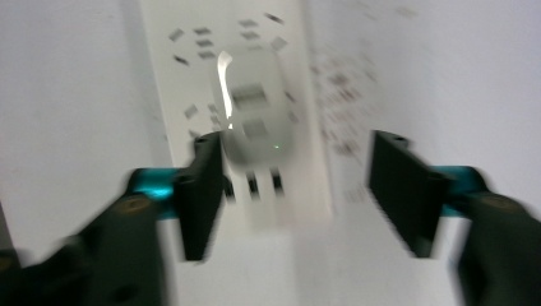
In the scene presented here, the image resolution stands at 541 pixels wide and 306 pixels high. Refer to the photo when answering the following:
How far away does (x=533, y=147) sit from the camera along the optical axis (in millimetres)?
188

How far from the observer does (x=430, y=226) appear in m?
0.079

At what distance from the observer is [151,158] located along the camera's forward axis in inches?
7.29

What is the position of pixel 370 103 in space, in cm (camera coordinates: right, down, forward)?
(6.6, -3.2, 18.3)

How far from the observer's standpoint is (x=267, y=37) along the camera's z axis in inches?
5.92

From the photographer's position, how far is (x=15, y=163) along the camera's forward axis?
0.605 ft

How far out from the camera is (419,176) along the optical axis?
0.261ft

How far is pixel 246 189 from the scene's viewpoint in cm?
16.0

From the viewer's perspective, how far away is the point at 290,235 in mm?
193

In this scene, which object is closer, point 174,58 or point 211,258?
point 174,58

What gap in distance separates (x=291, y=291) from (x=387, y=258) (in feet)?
0.236

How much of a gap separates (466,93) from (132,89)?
0.220 meters

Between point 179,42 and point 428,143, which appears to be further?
point 428,143

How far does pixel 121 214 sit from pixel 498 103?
0.746 feet

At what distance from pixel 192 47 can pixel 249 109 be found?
0.147ft

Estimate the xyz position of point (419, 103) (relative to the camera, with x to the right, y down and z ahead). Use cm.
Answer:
(9.9, -3.2, 18.3)

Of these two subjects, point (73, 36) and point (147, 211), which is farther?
point (73, 36)

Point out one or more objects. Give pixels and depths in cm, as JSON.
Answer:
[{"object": "small white plug adapter", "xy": [250, 109], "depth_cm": 15.5}]
